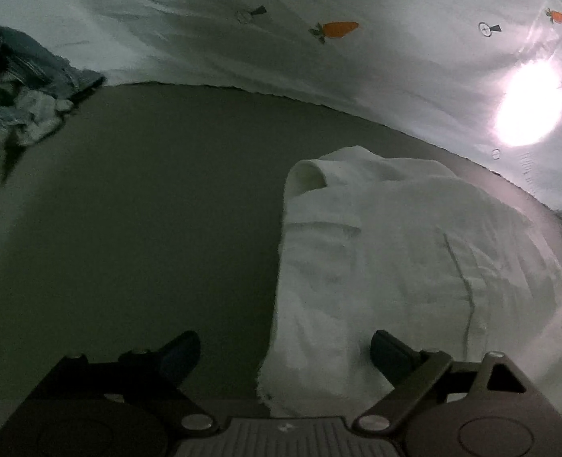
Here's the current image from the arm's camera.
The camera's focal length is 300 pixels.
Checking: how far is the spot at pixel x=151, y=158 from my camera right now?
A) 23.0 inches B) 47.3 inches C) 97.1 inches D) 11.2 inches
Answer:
D
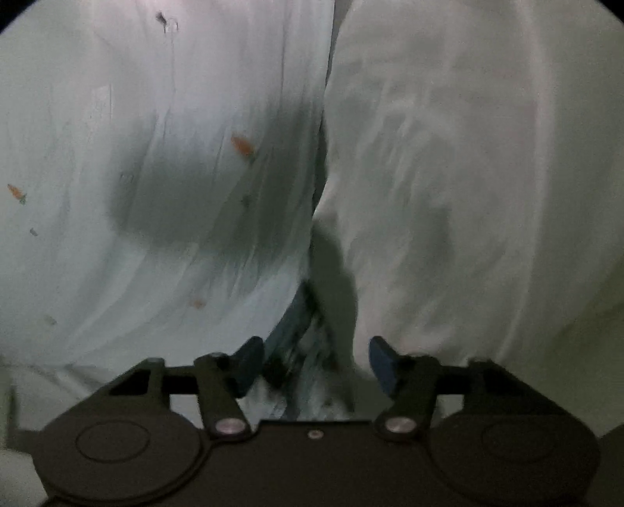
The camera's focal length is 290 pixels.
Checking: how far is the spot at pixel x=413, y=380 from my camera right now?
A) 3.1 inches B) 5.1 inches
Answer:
A
